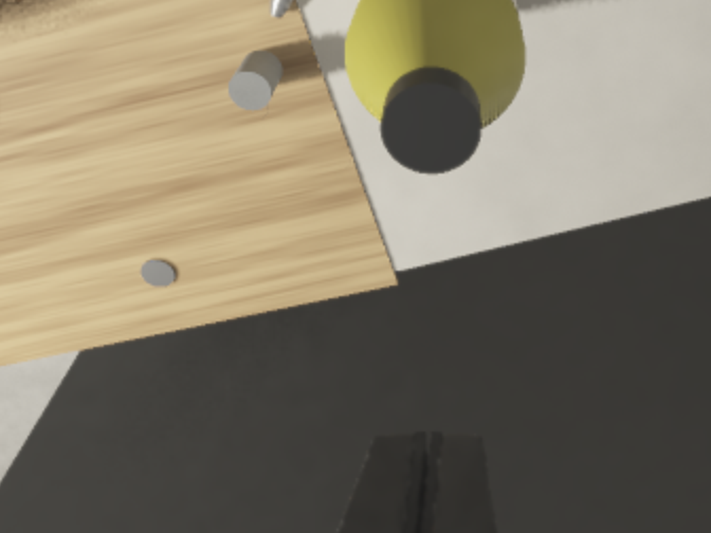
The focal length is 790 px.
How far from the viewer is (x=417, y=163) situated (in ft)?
0.781

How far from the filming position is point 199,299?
520 millimetres

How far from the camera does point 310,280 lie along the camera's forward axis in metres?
0.503

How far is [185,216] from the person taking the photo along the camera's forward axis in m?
0.485

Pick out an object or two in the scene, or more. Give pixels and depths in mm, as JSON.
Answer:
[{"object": "cap", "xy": [254, 81], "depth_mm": 396}, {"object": "coin", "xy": [157, 271], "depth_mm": 508}, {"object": "bottle", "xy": [436, 34], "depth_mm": 244}]

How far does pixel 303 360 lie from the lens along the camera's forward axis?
0.994 meters

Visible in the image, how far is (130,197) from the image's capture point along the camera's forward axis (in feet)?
1.577

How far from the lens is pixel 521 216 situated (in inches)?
18.16
